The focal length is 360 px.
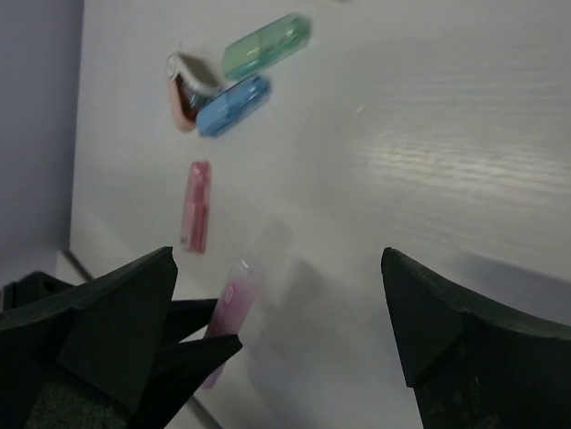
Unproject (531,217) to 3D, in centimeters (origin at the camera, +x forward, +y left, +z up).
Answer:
(14.7, -10.3, -0.1)

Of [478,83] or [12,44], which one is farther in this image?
[12,44]

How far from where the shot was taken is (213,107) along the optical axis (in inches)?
11.75

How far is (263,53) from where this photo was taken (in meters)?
0.26

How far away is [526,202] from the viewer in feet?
0.49

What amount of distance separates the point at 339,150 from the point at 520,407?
0.17 metres

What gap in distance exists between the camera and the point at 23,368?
6.7 centimetres

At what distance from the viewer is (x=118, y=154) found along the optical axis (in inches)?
19.36

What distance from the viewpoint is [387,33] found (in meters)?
0.20

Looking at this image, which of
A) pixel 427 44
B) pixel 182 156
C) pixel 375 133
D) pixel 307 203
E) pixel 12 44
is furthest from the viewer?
pixel 12 44

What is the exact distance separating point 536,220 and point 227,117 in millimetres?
224

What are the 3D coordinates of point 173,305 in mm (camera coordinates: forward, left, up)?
(234, 73, -59)

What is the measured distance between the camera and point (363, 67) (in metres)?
0.21

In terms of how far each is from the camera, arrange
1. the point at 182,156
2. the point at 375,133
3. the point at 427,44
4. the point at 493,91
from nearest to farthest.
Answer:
the point at 493,91 < the point at 427,44 < the point at 375,133 < the point at 182,156

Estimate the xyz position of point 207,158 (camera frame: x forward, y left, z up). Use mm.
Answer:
(330, 72, 51)

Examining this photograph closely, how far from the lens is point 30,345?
0.07 meters

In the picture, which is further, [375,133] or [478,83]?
[375,133]

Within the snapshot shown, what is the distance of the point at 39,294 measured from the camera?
0.601 ft

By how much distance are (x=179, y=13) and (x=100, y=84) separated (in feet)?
0.82

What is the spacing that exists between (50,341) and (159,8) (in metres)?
0.42

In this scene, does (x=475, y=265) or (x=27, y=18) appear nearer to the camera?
(x=475, y=265)

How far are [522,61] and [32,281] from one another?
25.6cm

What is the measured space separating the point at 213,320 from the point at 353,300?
0.316 feet
